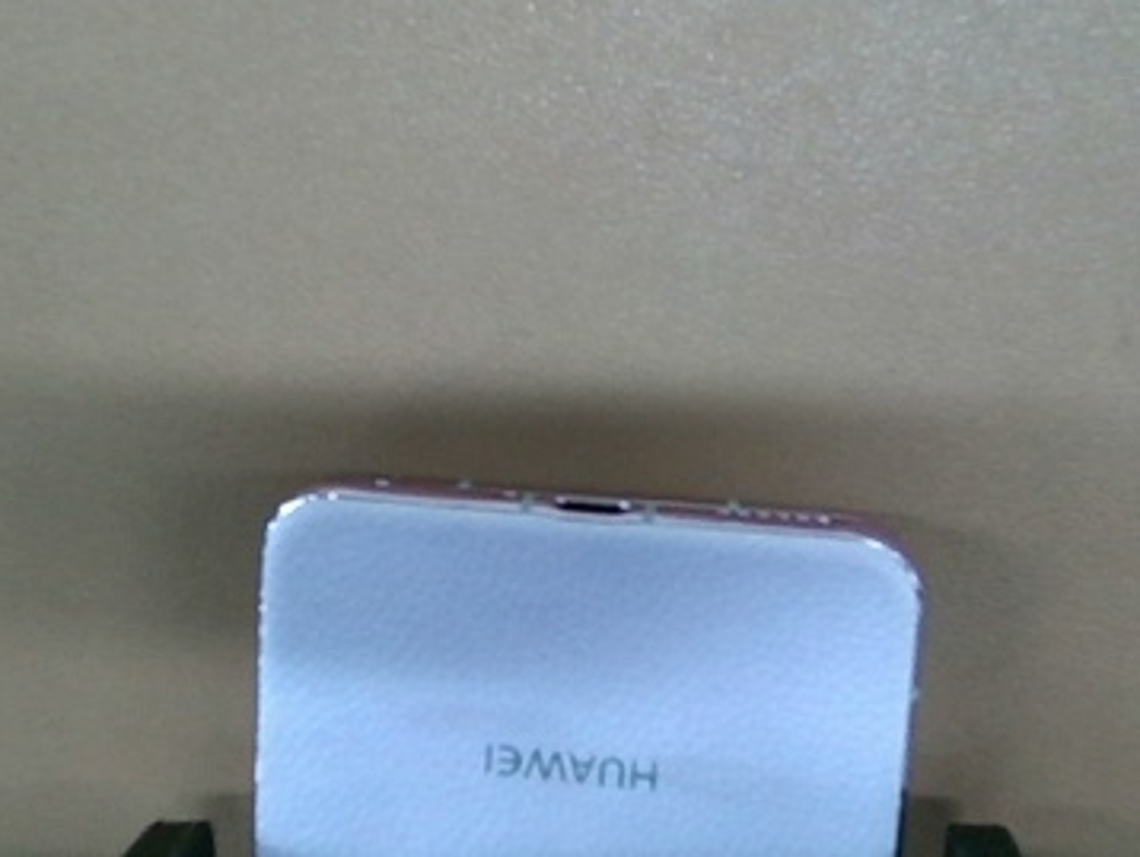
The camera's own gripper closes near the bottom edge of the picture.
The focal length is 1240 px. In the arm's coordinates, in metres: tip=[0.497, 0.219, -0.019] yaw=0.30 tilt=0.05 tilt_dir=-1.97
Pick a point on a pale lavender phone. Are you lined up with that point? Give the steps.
Pale lavender phone: at (590, 820)
Where the gripper would land: (582, 853)
Error right in the picture ≈ 0.004 m
Error up in the picture ≈ 0.017 m
Picture right, in the arm's axes = (cos(yaw), sin(yaw)) = (cos(0.30), sin(0.30)) = (0.955, 0.296)
Picture up, in the arm's axes = (-sin(yaw), cos(yaw)) = (-0.296, 0.955)
Move = error right × picture right + error up × picture up = 0.004 × (0.955, 0.296) + 0.017 × (-0.296, 0.955) = (-0.001, 0.017) m
New position = tip + move = (0.497, 0.219) + (-0.001, 0.017) = (0.496, 0.236) m
Length of the move = √((-0.001)² + 0.017²) = 0.017 m
Lined up (within 0.02 m)? 0.017 < 0.02, so yes
